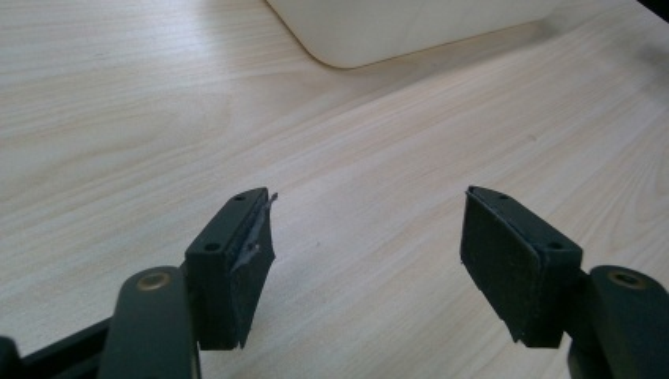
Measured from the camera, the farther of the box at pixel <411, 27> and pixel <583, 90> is pixel <583, 90>.
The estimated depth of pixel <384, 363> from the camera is 5.4 inches.
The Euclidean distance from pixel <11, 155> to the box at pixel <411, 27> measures 8.4 inches.
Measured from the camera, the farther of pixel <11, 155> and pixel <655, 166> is pixel <655, 166>.
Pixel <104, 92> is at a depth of 6.5 inches.
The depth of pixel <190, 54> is 7.5 inches.
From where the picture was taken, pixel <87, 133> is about 6.0 inches away.
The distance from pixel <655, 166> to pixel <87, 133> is 14.5 inches.
